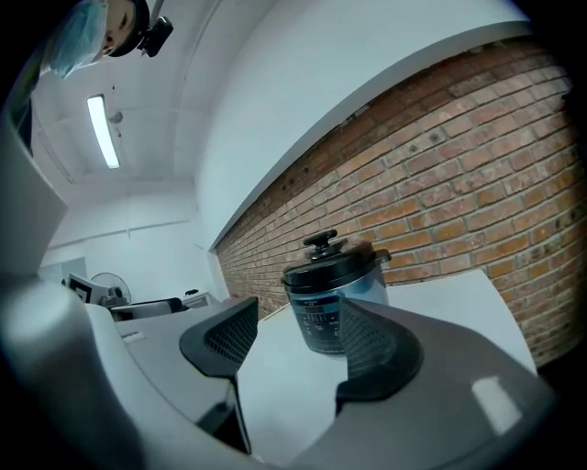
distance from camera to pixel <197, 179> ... 7 ft.
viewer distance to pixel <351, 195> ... 2 ft.
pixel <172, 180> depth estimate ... 7 ft.
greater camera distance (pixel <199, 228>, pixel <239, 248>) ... Pixel <199, 228>.
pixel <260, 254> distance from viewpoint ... 4 ft.
